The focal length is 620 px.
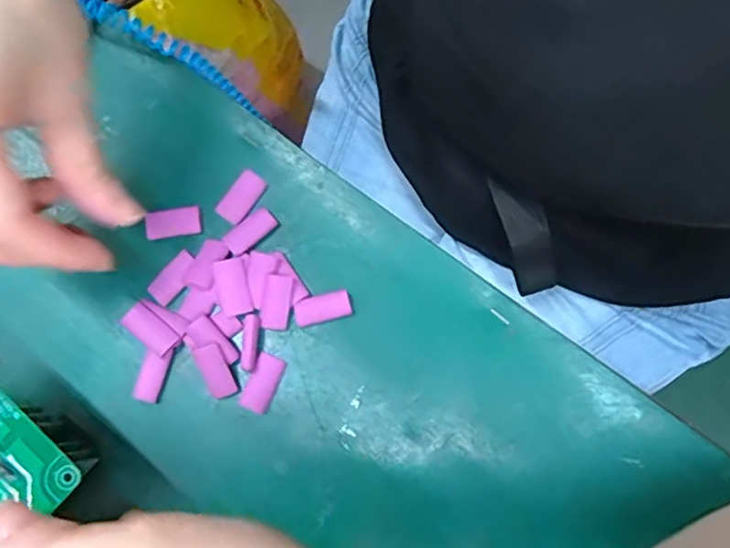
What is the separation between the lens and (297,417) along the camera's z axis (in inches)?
10.91

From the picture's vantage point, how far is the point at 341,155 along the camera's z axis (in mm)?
480

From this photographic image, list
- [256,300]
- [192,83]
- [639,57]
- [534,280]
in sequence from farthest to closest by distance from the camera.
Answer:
1. [534,280]
2. [192,83]
3. [256,300]
4. [639,57]

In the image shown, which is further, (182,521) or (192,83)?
(192,83)

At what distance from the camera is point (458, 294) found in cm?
28.2

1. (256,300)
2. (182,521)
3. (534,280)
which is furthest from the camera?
(534,280)

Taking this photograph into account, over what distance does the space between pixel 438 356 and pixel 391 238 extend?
2.27 inches

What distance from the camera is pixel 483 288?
0.28 m

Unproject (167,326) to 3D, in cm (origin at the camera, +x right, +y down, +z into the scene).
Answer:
(-8.8, 2.3, 27.9)

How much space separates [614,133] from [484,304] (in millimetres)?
101

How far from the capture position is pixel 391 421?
0.27m

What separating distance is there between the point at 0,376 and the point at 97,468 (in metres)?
0.06

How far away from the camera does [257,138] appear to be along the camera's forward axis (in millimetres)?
305

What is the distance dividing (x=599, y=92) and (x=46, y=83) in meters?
0.18

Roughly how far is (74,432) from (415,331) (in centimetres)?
15.6

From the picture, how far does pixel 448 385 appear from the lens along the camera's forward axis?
0.28 metres

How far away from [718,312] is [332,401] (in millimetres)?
296

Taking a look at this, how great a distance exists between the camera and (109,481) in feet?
0.89

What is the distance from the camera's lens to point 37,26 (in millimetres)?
205

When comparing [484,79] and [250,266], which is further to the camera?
[250,266]

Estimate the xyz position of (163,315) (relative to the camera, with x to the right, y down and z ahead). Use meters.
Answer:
(-0.090, 0.019, 0.282)

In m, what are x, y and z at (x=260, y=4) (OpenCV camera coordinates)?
(-0.119, -0.308, 0.717)

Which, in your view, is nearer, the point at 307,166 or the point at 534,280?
the point at 307,166
